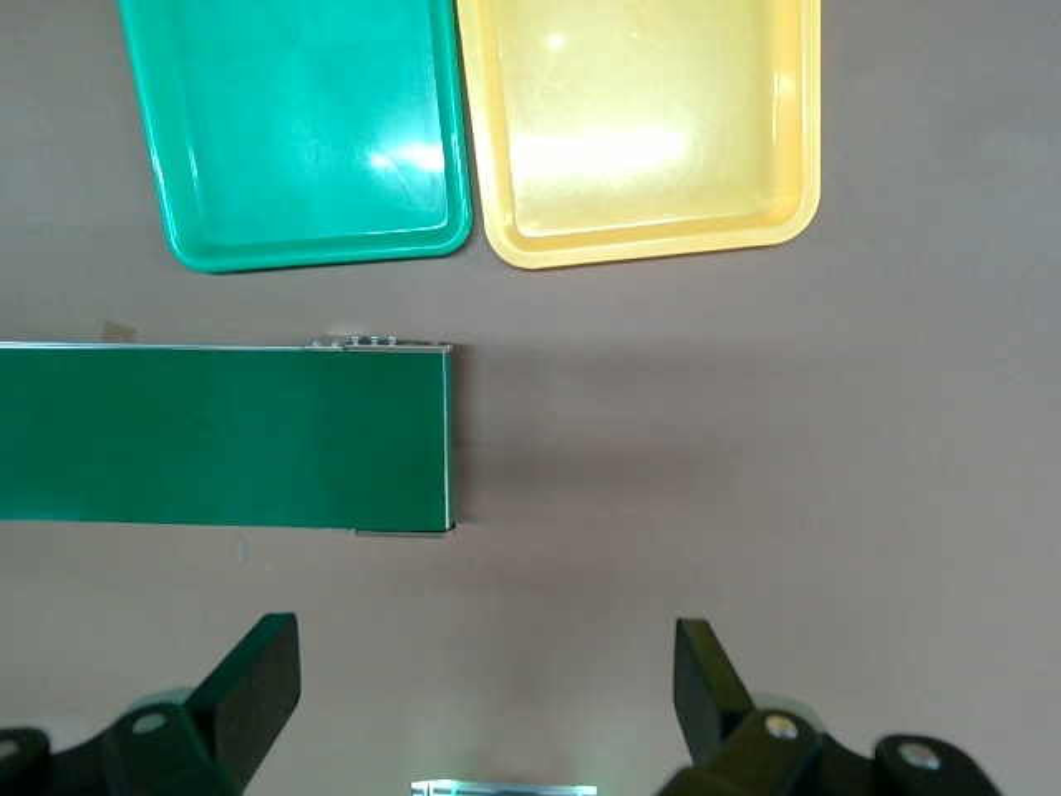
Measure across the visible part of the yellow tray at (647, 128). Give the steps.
Actual size ≈ 26.8 cm
Opposite edges: (474, 134), (819, 134)
Size in the image = 819 - 474 = 345 px
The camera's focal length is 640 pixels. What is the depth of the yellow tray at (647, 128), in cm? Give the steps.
Depth = focal length * actual size / size in the image = 640 * 26.8 / 345 = 49.7 cm
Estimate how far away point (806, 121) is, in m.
0.49
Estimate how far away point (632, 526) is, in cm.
59.8
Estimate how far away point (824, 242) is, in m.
0.53
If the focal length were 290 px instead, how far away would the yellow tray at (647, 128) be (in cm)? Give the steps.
Depth = focal length * actual size / size in the image = 290 * 26.8 / 345 = 22.5 cm
